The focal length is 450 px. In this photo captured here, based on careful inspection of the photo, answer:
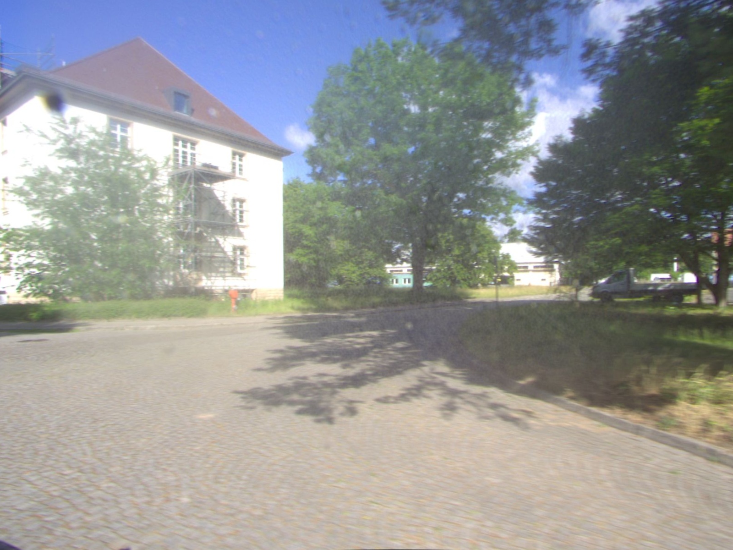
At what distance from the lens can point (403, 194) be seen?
3198 cm

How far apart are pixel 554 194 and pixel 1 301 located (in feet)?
92.3

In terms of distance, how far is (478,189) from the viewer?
28.0 meters

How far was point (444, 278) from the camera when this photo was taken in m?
61.3

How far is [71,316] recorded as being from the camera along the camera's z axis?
19275 mm

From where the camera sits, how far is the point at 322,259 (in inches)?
1908

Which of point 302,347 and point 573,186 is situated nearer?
point 302,347

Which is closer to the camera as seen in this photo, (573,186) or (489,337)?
(489,337)

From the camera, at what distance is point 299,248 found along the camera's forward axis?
55.6m

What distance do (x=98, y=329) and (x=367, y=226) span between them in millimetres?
14925

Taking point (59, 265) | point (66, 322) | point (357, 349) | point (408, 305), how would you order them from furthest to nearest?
point (408, 305) > point (59, 265) > point (66, 322) > point (357, 349)

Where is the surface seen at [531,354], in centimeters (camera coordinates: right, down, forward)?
(312, 145, 830)

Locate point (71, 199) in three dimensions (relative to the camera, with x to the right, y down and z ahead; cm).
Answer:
(-1350, -334, 2166)

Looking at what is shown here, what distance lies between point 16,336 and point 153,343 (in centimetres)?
579

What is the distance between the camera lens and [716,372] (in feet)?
16.7

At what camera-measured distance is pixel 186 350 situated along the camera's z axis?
34.2 feet

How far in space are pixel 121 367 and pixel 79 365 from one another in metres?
0.92

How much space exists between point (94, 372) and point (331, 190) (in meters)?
21.7

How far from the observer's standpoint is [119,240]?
2328 centimetres

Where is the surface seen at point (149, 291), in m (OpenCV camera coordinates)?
(-11.35, 0.85, 24.34)

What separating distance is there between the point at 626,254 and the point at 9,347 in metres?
20.2

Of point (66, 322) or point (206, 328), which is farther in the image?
point (66, 322)

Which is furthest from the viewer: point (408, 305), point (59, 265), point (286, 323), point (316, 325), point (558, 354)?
point (408, 305)
